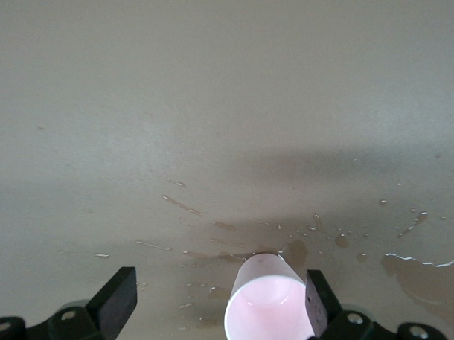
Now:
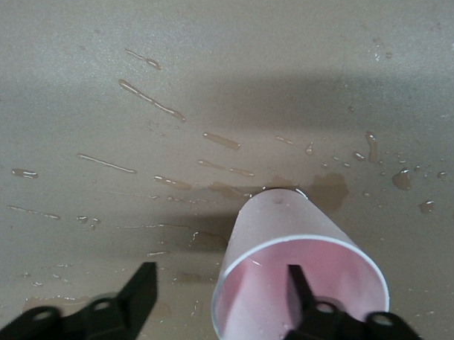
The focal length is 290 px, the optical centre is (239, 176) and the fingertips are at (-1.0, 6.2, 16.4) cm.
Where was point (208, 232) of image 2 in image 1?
[220, 287]
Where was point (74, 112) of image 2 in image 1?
[134, 216]
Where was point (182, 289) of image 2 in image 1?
[204, 332]
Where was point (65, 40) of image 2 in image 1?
[132, 176]
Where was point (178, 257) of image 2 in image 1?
[200, 307]
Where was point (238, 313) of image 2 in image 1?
[241, 333]
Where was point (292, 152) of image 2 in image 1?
[269, 229]
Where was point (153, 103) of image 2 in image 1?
[182, 207]
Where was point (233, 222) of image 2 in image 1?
[235, 277]
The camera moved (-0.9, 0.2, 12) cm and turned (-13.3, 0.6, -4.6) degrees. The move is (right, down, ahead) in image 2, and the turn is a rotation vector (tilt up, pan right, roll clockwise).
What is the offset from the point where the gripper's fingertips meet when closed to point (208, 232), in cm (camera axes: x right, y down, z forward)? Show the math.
Same point in image 1: (220, 287)
Lens distortion: small
Without the rotation = (220, 287) rotated by (13.3, -0.6, 4.6) degrees = (212, 213)
Disparity in y = 213 − 232 = -19 px
Pixels from centre = 213 − 176 = 37 px
Depth = (focal length × move down − pixels from centre × move ahead) / disparity = (290 × 0.2 − 37 × 12) / (-19) = (58 − 444) / (-19) = -386 / (-19) = 20.3 cm
Right of the camera = (x − centre x) × depth / focal length = (208 − 239) × 20.3 / 290 = -2.2 cm
Down from the camera = (y − centre y) × depth / focal length = (232 − 176) × 20.3 / 290 = 3.9 cm
Offset = (right, down, depth) − fingertips = (-2.2, 3.9, 20.3) − (-1.0, 6.2, 16.4) = (-1.2, -2.3, 3.9) cm
Is that point where the fingertips would close? no
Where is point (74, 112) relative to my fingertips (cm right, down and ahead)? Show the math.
Same point in image 1: (134, 216)
Lens distortion: small
Without the rotation = (134, 216) rotated by (13.3, -0.6, 4.6) degrees = (131, 140)
Disparity in x = 131 − 74 = 57 px
Pixels from centre = 131 − 239 = -108 px
Depth = (focal length × move right − pixels from centre × move ahead) / disparity = (290 × (-0.9) − (-108) × 12) / 57 = (-261 − (-1296)) / 57 = 1035 / 57 = 18.2 cm
Right of the camera ≈ -10.5 cm
Down from the camera ≈ -4.1 cm
Offset = (right, down, depth) − fingertips = (-10.5, -4.1, 18.2) − (-1.0, 6.2, 16.4) = (-9.5, -10.3, 1.8) cm
Is that point where the fingertips would close? no
